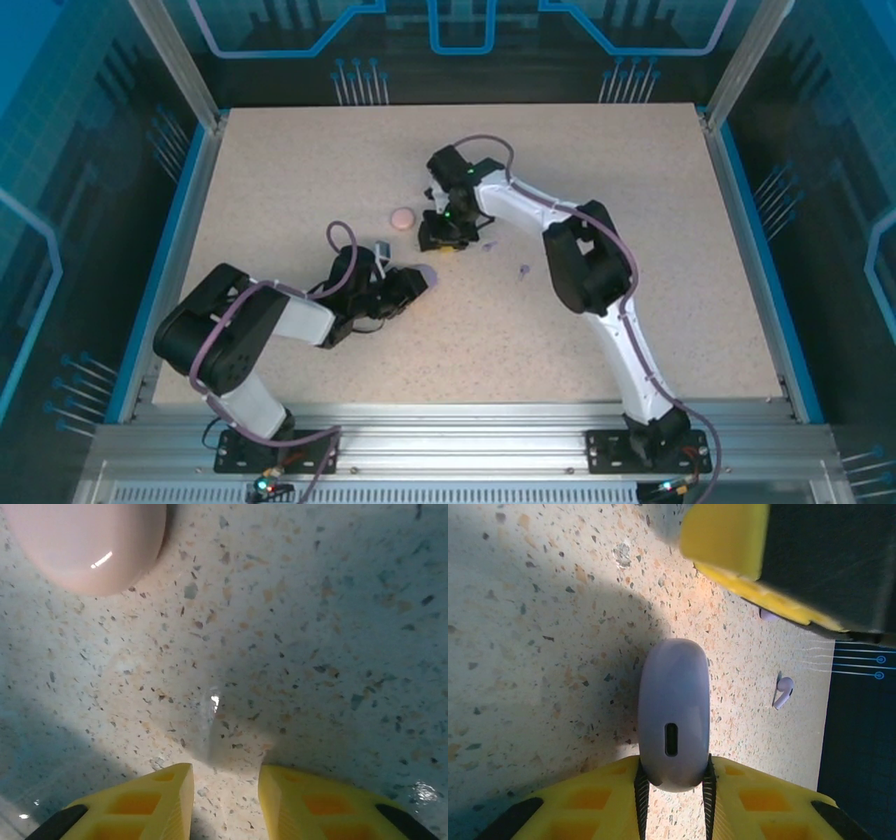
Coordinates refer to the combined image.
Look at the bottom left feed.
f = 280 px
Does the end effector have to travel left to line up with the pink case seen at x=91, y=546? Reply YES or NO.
YES
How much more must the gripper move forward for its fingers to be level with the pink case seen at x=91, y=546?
Close to 0.005 meters.
